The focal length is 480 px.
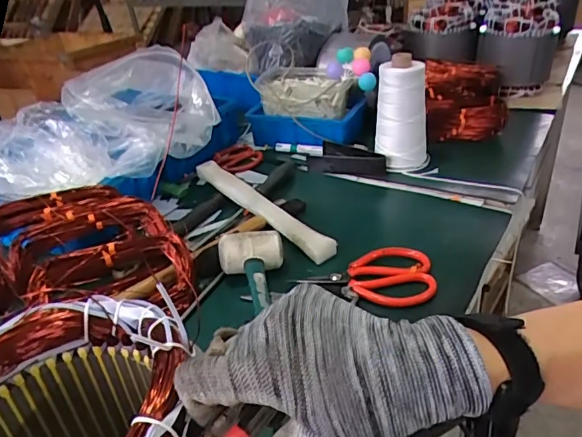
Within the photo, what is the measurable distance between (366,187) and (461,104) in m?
0.301

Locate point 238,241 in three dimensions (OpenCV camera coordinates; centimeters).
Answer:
(-6.0, 2.6, 55.8)

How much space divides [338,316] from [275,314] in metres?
0.034

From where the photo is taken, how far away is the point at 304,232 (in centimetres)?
59.9

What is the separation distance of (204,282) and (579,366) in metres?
0.412

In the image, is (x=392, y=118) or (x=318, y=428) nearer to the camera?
(x=318, y=428)

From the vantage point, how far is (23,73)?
7.960 ft

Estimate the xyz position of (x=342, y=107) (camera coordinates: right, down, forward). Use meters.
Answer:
(0.088, -0.190, 0.823)

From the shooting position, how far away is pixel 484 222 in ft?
2.063

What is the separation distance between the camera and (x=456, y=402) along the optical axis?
0.235 meters

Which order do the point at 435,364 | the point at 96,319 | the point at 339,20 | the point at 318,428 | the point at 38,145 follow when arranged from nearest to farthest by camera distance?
the point at 318,428
the point at 435,364
the point at 96,319
the point at 38,145
the point at 339,20

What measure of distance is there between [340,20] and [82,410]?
0.751 metres

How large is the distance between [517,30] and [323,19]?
1.682 feet

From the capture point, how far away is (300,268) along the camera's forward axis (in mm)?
577

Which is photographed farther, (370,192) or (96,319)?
(370,192)

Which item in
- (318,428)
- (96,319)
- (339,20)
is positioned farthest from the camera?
(339,20)

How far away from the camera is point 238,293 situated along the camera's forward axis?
554 millimetres

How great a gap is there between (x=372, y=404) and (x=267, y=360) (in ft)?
0.176

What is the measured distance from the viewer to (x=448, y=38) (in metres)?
1.015

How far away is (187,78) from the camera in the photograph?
742 millimetres

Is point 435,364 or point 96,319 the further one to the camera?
point 96,319

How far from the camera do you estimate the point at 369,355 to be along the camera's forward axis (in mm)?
233

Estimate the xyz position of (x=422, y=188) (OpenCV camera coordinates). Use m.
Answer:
(0.194, -0.044, 0.704)
